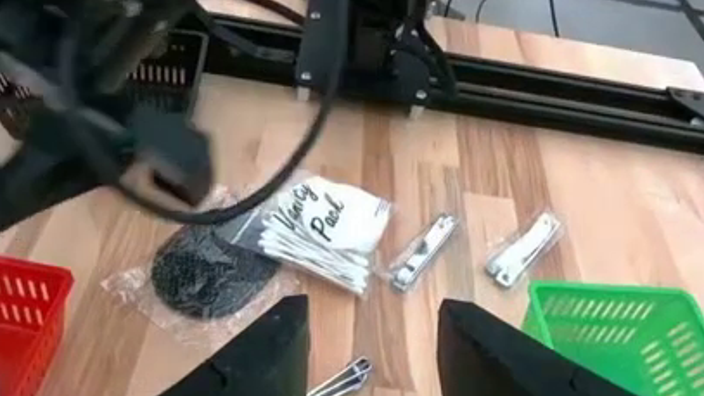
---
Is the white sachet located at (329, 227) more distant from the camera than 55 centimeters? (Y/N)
N
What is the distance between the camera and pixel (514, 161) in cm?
52.1
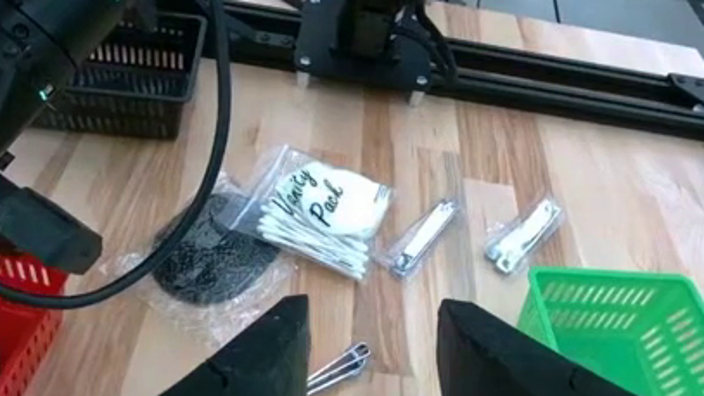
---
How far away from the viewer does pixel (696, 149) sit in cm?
56.7
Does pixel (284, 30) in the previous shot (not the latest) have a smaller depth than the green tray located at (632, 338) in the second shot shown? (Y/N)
N
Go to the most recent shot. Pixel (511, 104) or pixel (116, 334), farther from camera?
pixel (511, 104)
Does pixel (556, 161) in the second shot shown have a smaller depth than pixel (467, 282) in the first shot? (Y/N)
N
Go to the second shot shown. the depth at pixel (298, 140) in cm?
47.2
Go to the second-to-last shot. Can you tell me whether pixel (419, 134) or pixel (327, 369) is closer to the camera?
pixel (327, 369)
